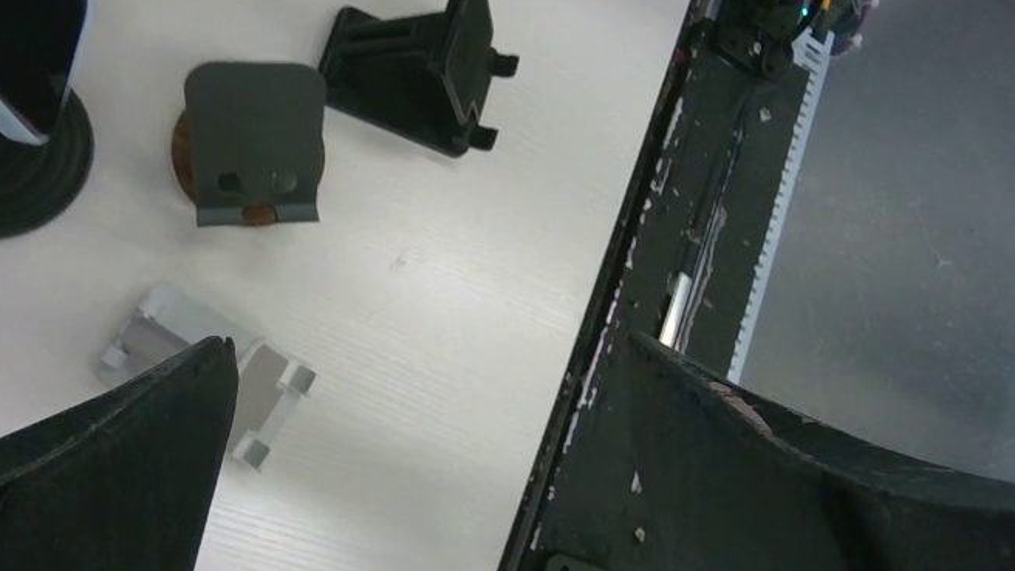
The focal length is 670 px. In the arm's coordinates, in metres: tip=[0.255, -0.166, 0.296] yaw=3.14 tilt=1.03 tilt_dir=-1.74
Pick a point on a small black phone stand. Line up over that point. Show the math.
Small black phone stand: pixel (387, 84)
Going straight down, the gripper lands at: (308, 350)
Gap right in the picture ≈ 0.048 m
Gap up in the picture ≈ 0.177 m
Picture right, in the arm's axes = (cos(yaw), sin(yaw)) = (cos(3.14), sin(3.14)) = (-1.000, 0.002)
Picture up, in the arm's axes = (-sin(yaw), cos(yaw)) = (-0.002, -1.000)
Move = gap right × picture right + gap up × picture up = 0.048 × (-1.000, 0.002) + 0.177 × (-0.002, -1.000) = (-0.048, -0.177) m
Goal = tip + move = (0.255, -0.166) + (-0.048, -0.177) = (0.207, -0.343) m
Distance to move = √((-0.048)² + (-0.177)²) = 0.183 m
Lined up before moving (within 0.02 m)? 0.183 ≥ 0.02, so no
